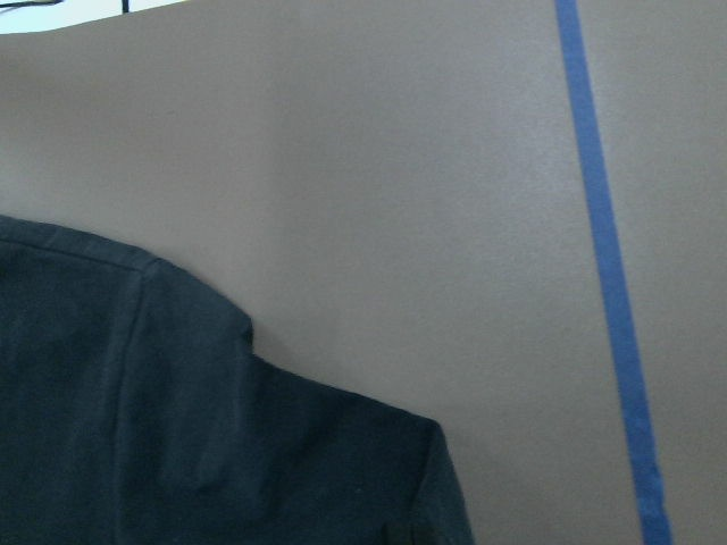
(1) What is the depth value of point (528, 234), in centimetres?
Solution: 23.5
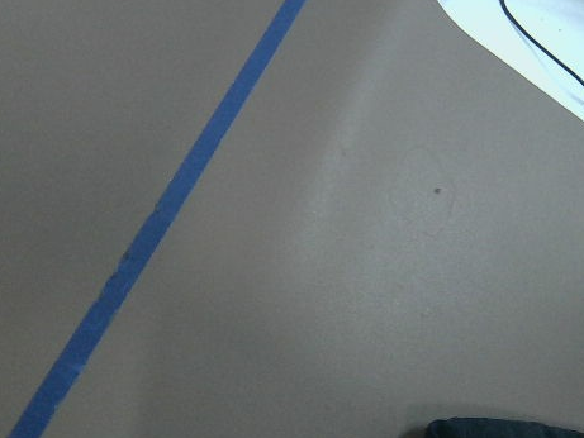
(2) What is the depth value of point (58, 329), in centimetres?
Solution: 22.8
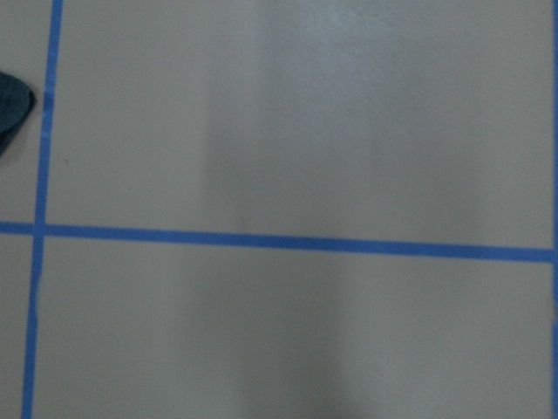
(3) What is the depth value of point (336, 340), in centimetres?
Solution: 30.9
